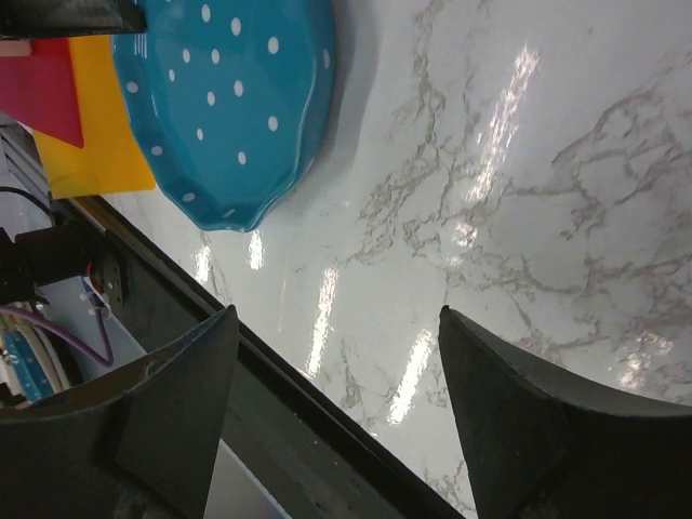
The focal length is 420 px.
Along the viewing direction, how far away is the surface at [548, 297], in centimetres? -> 16.3 cm, roughly.
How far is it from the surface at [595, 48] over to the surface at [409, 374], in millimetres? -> About 164 mm.
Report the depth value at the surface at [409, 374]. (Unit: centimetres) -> About 22.5 cm.
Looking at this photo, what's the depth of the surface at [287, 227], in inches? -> It's 10.1 in away.
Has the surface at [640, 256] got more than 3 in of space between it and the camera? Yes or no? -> yes
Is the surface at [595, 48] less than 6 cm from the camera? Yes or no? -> no
